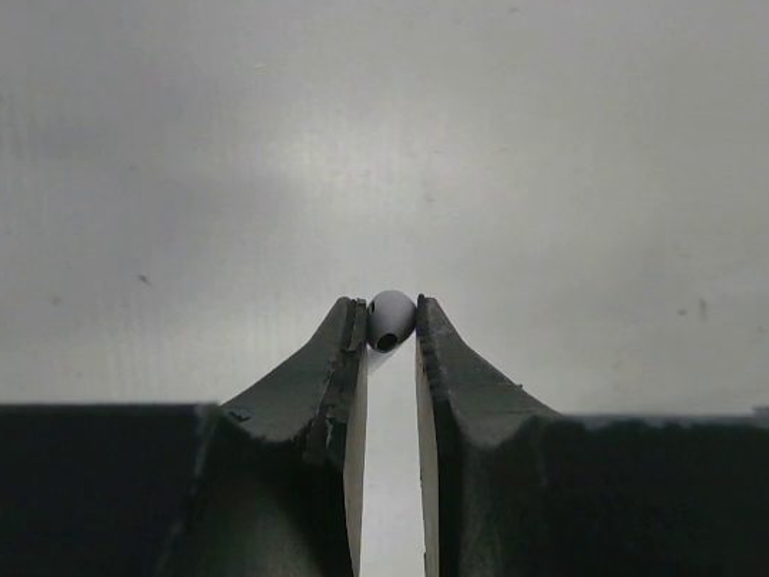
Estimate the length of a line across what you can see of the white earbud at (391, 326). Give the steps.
Physical size ≈ 1.5 cm
Edges: (391, 291), (391, 349)
Size in the image = 349 − 291 = 58 px
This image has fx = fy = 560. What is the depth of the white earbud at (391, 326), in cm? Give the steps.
Depth = focal length × physical size / size in the image = 560 × 1.5 / 58 = 14.5 cm
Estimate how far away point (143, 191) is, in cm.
23.2
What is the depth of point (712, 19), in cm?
29.8
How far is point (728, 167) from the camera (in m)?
0.33
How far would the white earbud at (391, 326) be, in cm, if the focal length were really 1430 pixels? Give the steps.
Depth = focal length × physical size / size in the image = 1430 × 1.5 / 58 = 37.0 cm
